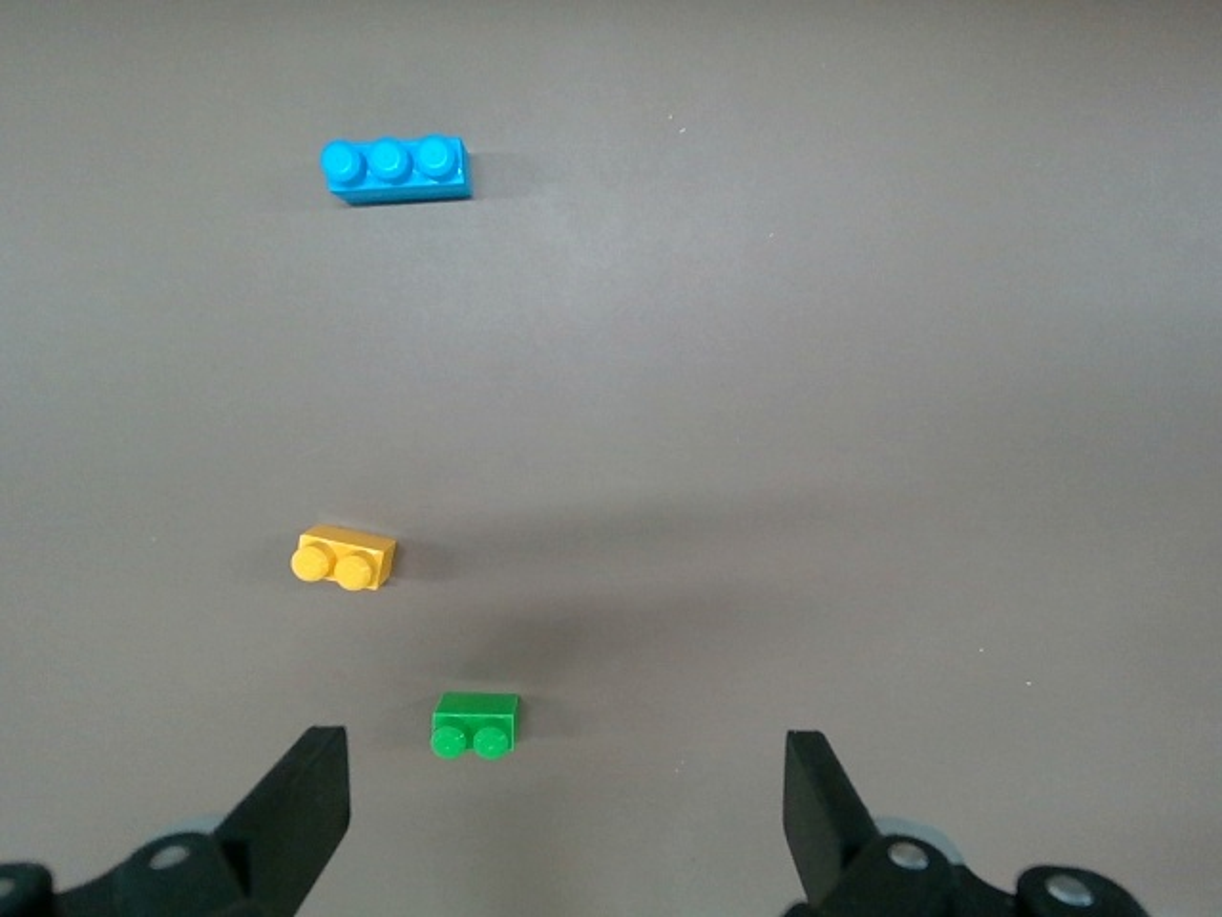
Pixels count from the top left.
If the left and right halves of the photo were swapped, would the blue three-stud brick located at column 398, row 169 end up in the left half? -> No.
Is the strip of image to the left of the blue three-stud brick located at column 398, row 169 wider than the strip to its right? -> No.
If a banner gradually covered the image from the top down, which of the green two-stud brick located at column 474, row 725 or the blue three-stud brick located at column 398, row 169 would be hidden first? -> The blue three-stud brick.
